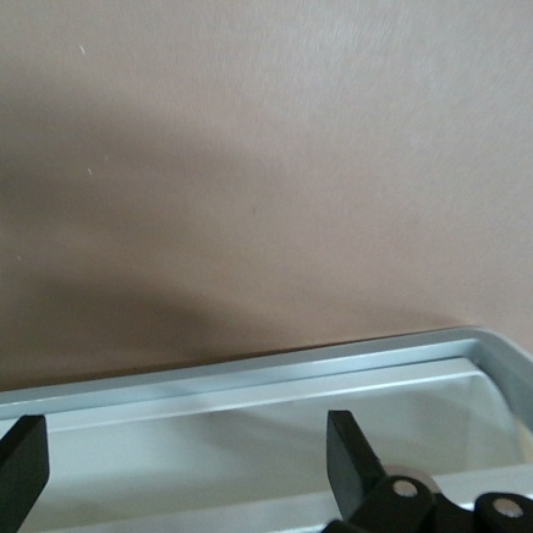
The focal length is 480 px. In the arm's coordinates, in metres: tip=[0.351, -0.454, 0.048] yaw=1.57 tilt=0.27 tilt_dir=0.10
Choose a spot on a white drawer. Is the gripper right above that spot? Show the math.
White drawer: at (192, 377)
Going straight down, the gripper lands at: (193, 337)
Offset right in the image ≈ -0.001 m
Offset up in the image ≈ -0.010 m
Image right, in the arm's axes = (cos(yaw), sin(yaw)) = (cos(1.57), sin(1.57)) = (0.001, 1.000)
Image up, in the arm's axes = (-sin(yaw), cos(yaw)) = (-1.000, 0.001)
Move = offset right × image right + offset up × image up = -0.001 × (0.001, 1.000) + (-0.010) × (-1.000, 0.001) = (0.010, -0.001) m
Target = tip + move = (0.351, -0.454) + (0.010, -0.001) = (0.361, -0.455) m
Distance to move = √(0.010² + (-0.001)²) = 0.010 m
Lined up (within 0.02 m)? 0.010 < 0.02, so yes
